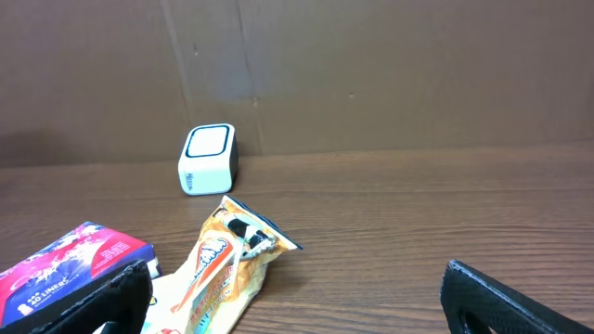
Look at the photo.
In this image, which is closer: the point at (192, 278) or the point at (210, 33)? The point at (192, 278).
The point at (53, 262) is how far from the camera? Roughly 31.3 cm.
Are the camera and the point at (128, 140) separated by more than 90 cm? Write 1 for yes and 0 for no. 0
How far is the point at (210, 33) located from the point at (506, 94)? Roughly 55.7 cm.
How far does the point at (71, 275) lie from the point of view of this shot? Roughly 29.5 cm.
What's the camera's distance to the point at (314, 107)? Roughly 60.1 cm.
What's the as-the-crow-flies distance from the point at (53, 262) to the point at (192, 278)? Roughly 15.7 cm.
